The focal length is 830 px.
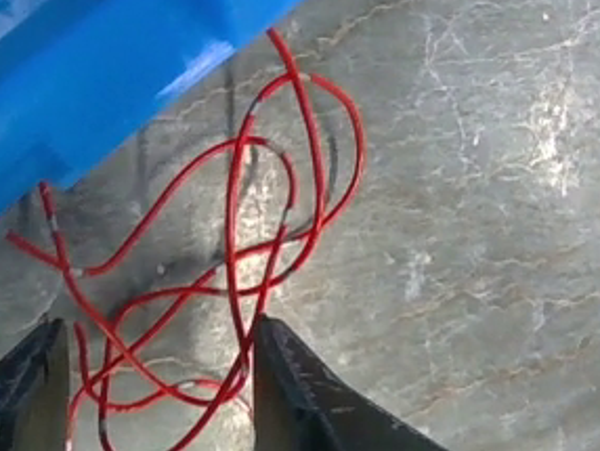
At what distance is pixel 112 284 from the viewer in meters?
0.162

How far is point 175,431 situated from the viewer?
17.2cm

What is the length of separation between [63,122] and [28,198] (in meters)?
0.058

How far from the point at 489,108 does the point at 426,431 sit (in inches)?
2.87

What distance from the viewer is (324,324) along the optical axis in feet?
0.587

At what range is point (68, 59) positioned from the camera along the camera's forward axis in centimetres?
10.0

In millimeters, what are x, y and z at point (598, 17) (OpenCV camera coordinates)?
(63, -44, 186)

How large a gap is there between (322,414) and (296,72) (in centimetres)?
8.5

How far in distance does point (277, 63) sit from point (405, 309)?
0.198 ft

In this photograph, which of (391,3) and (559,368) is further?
(559,368)

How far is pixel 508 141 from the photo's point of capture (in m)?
0.185

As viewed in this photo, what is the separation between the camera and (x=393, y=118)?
0.176 meters

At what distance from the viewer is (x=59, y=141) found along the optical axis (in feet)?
0.333

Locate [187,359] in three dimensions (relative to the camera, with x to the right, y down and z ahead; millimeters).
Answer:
(-24, 28, 170)

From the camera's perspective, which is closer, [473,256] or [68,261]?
[68,261]

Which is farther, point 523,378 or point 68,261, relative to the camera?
point 523,378

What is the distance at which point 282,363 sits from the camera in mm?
120

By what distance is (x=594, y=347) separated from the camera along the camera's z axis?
0.663 ft

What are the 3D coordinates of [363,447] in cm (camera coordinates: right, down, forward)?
(0.7, 2.4, 9.1)

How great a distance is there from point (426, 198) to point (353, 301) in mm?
27

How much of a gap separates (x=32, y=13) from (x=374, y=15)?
0.068 metres
